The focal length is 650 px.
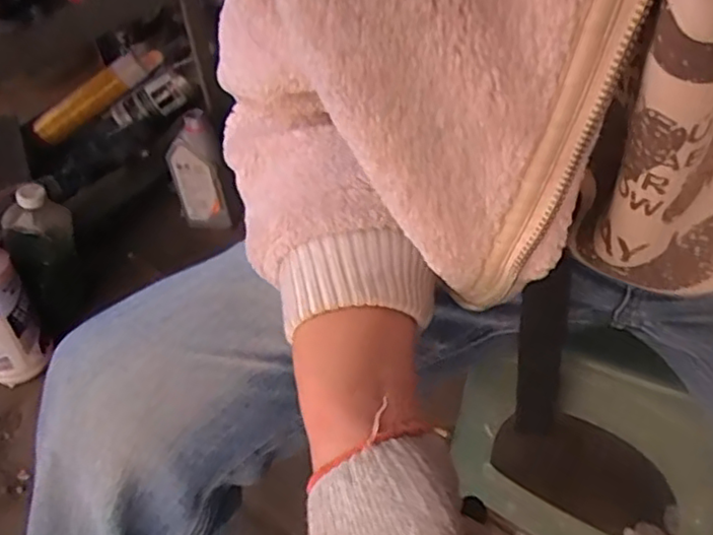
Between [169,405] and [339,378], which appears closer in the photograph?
[339,378]

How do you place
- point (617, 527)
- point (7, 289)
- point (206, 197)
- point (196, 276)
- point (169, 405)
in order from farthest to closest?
point (206, 197) → point (7, 289) → point (617, 527) → point (196, 276) → point (169, 405)

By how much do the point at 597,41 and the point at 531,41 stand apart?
0.022 metres

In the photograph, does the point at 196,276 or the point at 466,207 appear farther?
the point at 196,276

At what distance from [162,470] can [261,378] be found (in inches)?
3.30

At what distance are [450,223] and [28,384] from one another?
868 mm

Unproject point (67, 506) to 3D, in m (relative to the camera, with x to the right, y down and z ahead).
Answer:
(-0.185, 0.151, 0.429)

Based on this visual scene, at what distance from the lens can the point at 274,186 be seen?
0.348 meters

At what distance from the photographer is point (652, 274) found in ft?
1.120

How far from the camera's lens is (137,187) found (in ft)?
3.504

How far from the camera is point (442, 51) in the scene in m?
0.229

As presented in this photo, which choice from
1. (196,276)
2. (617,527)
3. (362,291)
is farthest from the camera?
(617,527)

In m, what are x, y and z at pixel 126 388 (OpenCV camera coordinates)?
(-0.139, 0.072, 0.399)

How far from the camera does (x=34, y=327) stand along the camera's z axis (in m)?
0.936

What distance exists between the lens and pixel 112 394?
1.307ft

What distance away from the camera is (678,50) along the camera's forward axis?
0.677ft

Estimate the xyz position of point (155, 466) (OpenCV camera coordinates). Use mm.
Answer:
(-126, 124, 420)

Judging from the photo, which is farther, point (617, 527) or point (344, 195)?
point (617, 527)

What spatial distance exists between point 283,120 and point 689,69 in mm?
217

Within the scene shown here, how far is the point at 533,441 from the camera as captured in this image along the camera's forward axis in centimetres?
79.7

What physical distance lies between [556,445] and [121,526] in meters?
0.542

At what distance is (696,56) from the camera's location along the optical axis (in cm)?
20.5

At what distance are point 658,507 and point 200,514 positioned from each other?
554 millimetres
